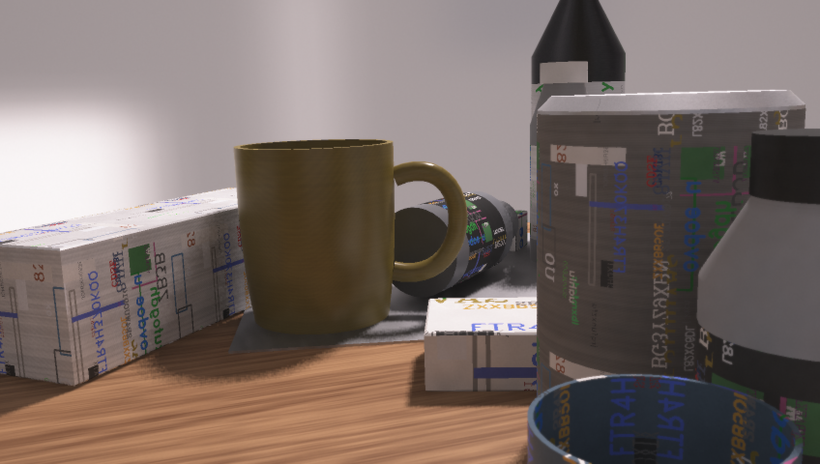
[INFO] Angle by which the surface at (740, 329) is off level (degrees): 90
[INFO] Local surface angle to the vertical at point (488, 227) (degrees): 20
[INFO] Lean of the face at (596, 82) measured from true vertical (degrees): 1
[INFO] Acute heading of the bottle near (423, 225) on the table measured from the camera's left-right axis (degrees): 59
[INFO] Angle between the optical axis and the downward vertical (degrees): 80
